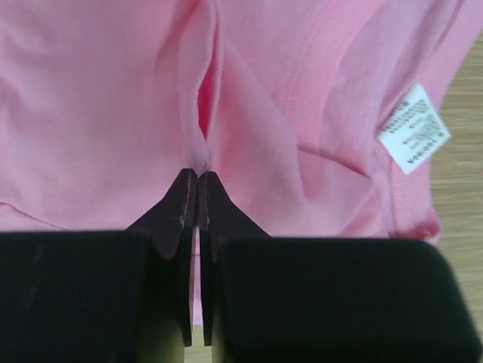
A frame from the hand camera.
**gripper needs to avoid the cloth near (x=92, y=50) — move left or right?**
right

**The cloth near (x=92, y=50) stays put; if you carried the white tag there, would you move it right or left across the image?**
left

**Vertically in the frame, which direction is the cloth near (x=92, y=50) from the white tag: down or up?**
up

